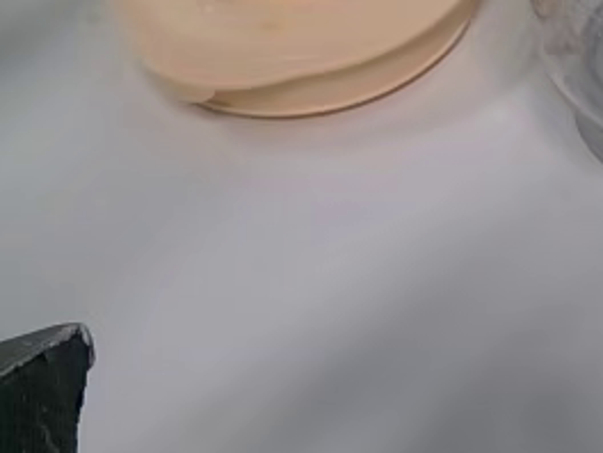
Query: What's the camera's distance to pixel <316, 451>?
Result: 21.5 centimetres, roughly.
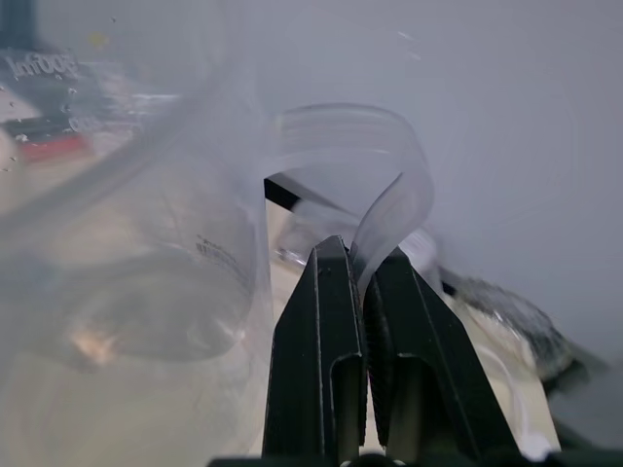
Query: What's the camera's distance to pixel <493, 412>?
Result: 5.8 centimetres, roughly.
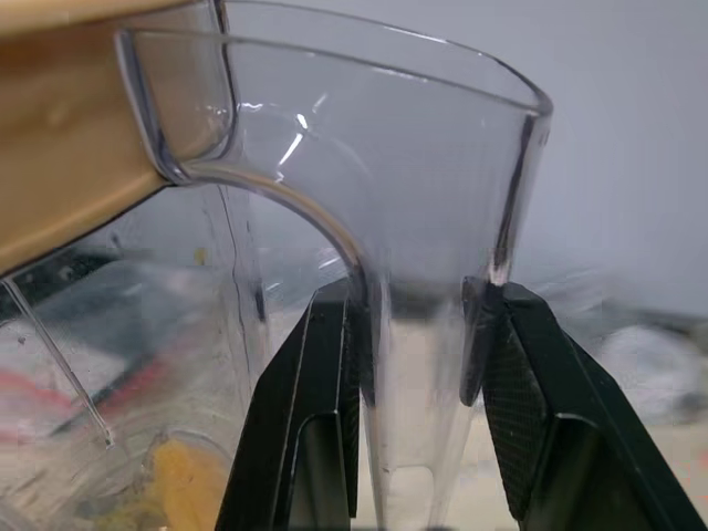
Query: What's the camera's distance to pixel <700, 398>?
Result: 42.7 centimetres, roughly.
